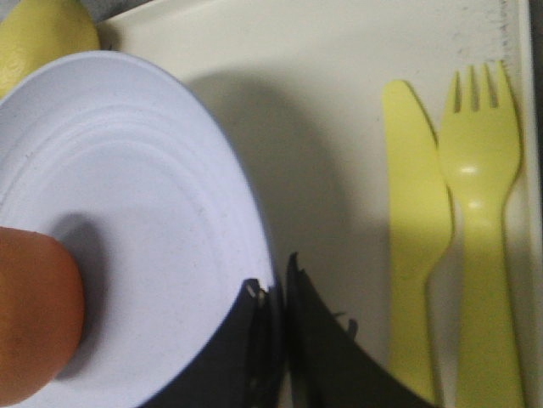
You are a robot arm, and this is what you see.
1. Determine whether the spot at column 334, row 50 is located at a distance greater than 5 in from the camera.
Yes
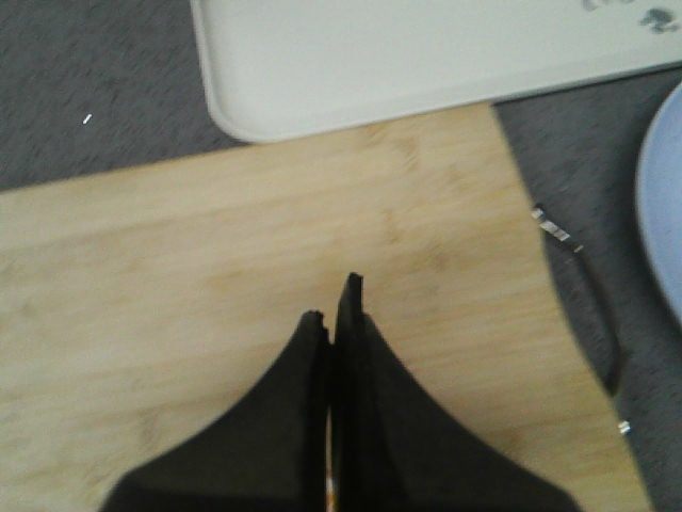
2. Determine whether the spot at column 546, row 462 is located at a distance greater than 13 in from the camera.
No
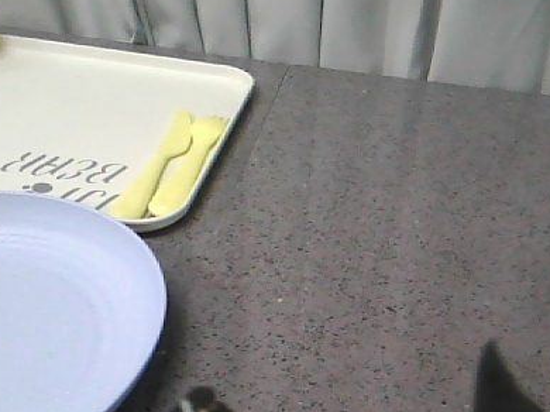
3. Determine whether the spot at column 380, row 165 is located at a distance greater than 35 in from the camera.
No
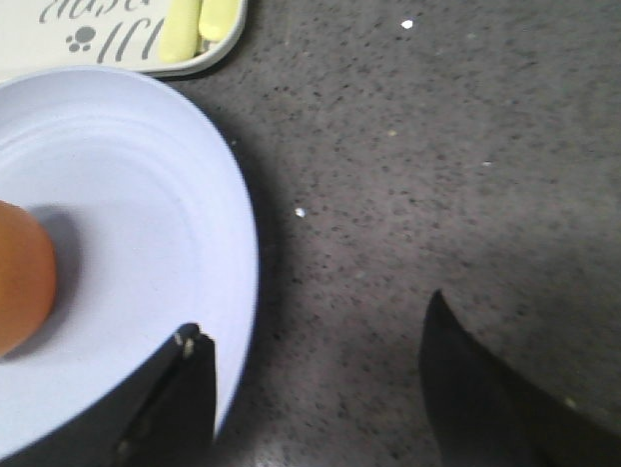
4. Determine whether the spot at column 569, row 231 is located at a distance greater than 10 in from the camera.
No
